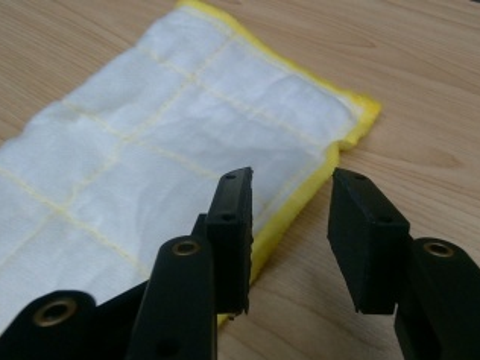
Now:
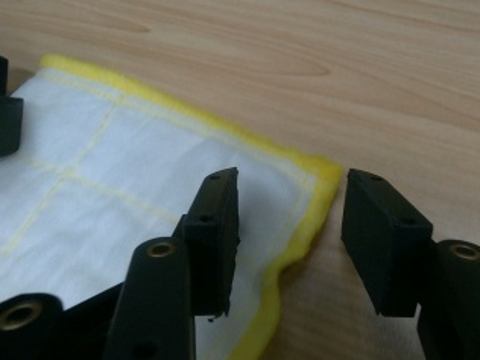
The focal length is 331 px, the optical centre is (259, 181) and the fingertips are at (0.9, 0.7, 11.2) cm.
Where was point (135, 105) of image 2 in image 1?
[242, 43]
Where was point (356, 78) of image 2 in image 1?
[394, 52]
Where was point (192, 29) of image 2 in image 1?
[274, 6]
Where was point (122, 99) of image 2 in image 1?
[233, 35]
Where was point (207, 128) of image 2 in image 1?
[290, 69]
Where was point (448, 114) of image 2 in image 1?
[459, 82]
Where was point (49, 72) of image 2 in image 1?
[183, 8]
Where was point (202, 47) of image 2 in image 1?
[281, 19]
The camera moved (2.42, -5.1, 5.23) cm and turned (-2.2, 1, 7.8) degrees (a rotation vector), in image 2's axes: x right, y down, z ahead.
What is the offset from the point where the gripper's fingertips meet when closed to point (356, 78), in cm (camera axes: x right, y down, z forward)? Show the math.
Match in image 1: (394, 52)
Lens distortion: small
Without the rotation = (394, 52) rotated by (2.2, -1, -7.8) degrees = (370, 21)
Parallax in y = 21 - 78 = -57 px
Pixels from centre = 21 - 181 = -160 px
Depth = (focal length · move down - pixels from centre · move ahead) / parallax = (331 · (-5.1) - (-160) · 5.23) / (-57) = (-1688.1 - (-836.8)) / (-57) = -851.3 / (-57) = 14.9 cm
Right of the camera = (x - centre x) · depth / focal length = (356 - 259) · 14.9 / 331 = 4.4 cm
Down from the camera = (y - centre y) · depth / focal length = (78 - 181) · 14.9 / 331 = -4.6 cm
From the fingertips = (right, down, depth) - fingertips = (4.4, -4.6, 14.9) - (0.9, 0.7, 11.2) = (3.5, -5.3, 3.7) cm
Is that point where the fingertips would close? no
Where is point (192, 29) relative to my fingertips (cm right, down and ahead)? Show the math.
Match in image 1: (274, 6)
Lens distortion: small
Without the rotation = (274, 6) rotated by (2.2, -1, -7.8) degrees = (243, -11)
Parallax in x = 243 - 192 = 51 px
Pixels from centre = 243 - 259 = -16 px
Depth = (focal length · move right - pixels from centre · move ahead) / parallax = (331 · 2.42 - (-16) · 5.23) / 51 = (801.02 - (-83.68)) / 51 = 884.7 / 51 = 17.3 cm
Right of the camera = (x - centre x) · depth / focal length = (192 - 259) · 17.3 / 331 = -3.5 cm
Down from the camera = (y - centre y) · depth / focal length = (29 - 181) · 17.3 / 331 = -7.9 cm
From the fingertips = (right, down, depth) - fingertips = (-3.5, -7.9, 17.3) - (0.9, 0.7, 11.2) = (-4.4, -8.6, 6.1) cm
Is that point where the fingertips would close? no
